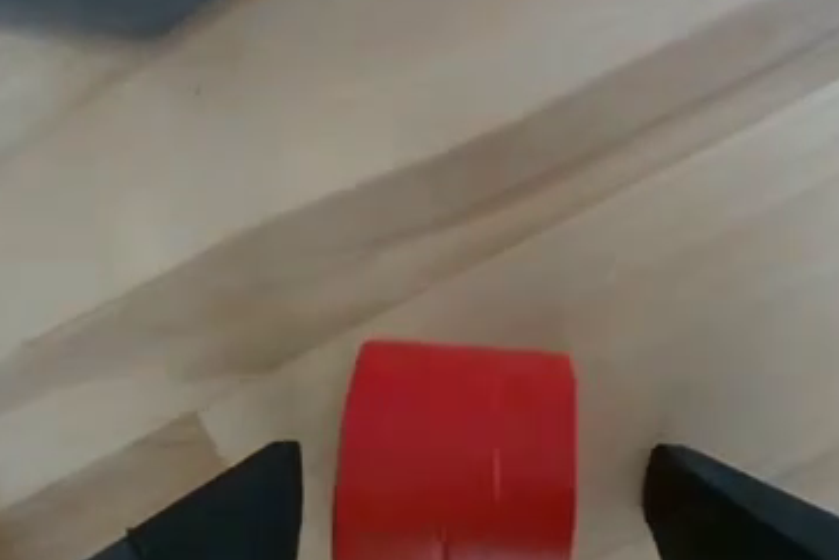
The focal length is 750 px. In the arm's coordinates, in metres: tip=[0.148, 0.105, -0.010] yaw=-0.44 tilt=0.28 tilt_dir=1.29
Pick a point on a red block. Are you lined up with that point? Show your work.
Red block: pixel (459, 475)
Going straight down, the gripper lands at: (469, 484)
Offset right in the image ~ -0.002 m
Offset up in the image ~ 0.005 m
Image right, in the arm's axes = (cos(yaw), sin(yaw)) = (cos(-0.44), sin(-0.44)) = (0.905, -0.426)
Image up, in the arm's axes = (-sin(yaw), cos(yaw)) = (0.426, 0.905)
Move = offset right * image right + offset up * image up = -0.002 * (0.905, -0.426) + 0.005 * (0.426, 0.905) = (0.000, 0.005) m
Goal = tip + move = (0.148, 0.105) + (0.000, 0.005) = (0.148, 0.110) m
Distance to move = sqrt(0.000**2 + 0.005**2) = 0.005 m
Lined up (within 0.02 m)? 0.005 < 0.02, so yes
